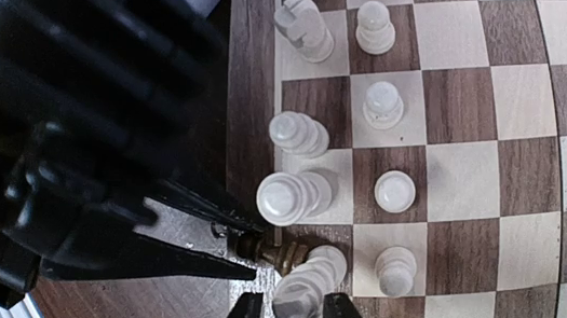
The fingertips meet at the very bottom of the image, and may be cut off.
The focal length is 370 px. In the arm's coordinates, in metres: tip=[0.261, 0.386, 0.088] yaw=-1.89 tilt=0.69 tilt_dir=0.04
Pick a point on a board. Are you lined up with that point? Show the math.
Board: pixel (505, 64)
Spot straight below the gripper: (293, 310)
Offset right in the picture ≈ 0.080 m
Offset up in the picture ≈ 0.081 m
Picture right, in the arm's axes = (cos(yaw), sin(yaw)) = (cos(-1.89), sin(-1.89)) = (-0.314, -0.949)
Picture up, in the arm's axes = (-sin(yaw), cos(yaw)) = (0.949, -0.314)
Move = offset right × picture right + offset up × picture up = 0.080 × (-0.314, -0.949) + 0.081 × (0.949, -0.314) = (0.052, -0.101) m
Target = tip + move = (0.261, 0.386) + (0.052, -0.101) = (0.313, 0.285) m
Distance to move = √(0.052² + (-0.101)²) = 0.114 m
Lined up (within 0.02 m)? 0.114 ≥ 0.02, so no
